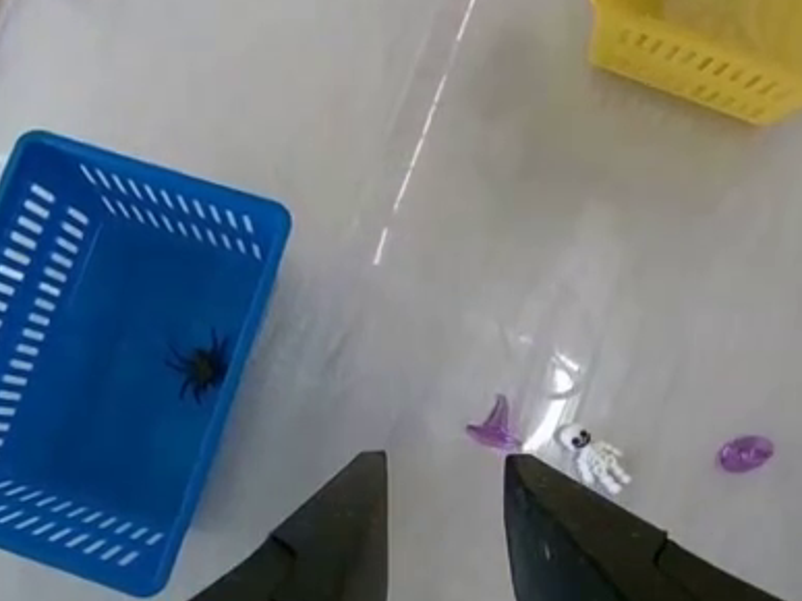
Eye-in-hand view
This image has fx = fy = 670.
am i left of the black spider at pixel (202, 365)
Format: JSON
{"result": false}
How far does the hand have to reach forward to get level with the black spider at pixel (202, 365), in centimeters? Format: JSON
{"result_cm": 18.6}
